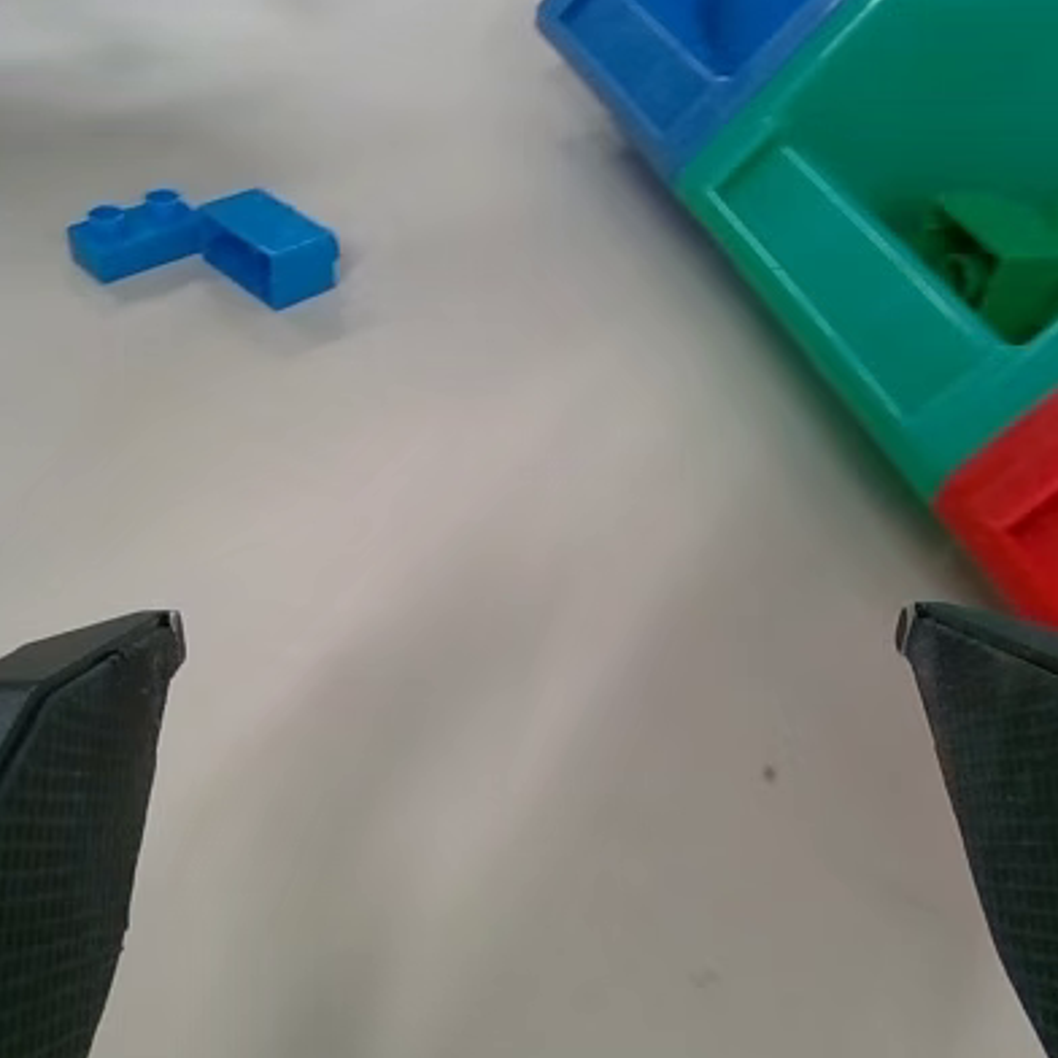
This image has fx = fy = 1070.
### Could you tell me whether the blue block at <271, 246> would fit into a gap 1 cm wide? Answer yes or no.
no

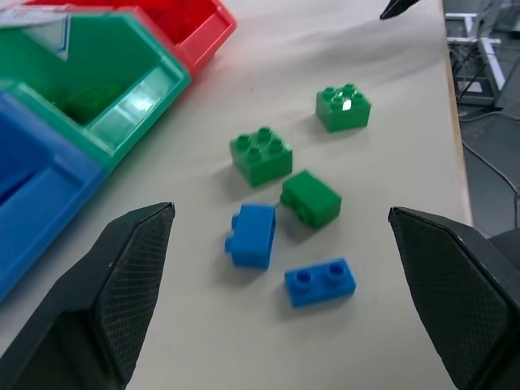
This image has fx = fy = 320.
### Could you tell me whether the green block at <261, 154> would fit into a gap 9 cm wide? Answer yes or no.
yes

